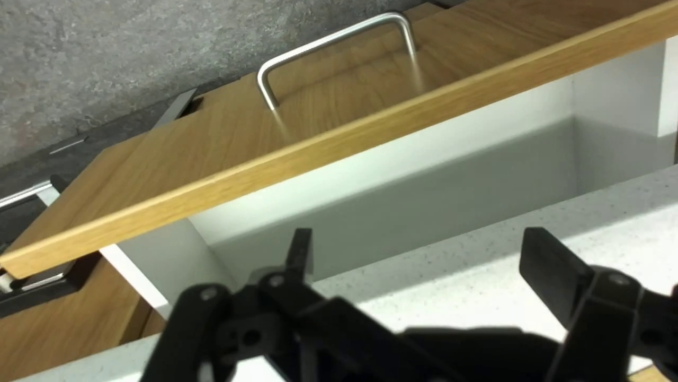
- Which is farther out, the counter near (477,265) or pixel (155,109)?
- pixel (155,109)
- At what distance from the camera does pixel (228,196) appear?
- 22.1 cm
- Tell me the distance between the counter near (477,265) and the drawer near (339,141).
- 10.5 cm
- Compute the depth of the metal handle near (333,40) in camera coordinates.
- 25.4 cm
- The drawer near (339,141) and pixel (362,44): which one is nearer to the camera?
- the drawer near (339,141)
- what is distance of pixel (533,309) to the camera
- 23.7 cm
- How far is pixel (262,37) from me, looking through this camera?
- 96.9 cm
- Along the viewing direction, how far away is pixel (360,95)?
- 23.3 cm
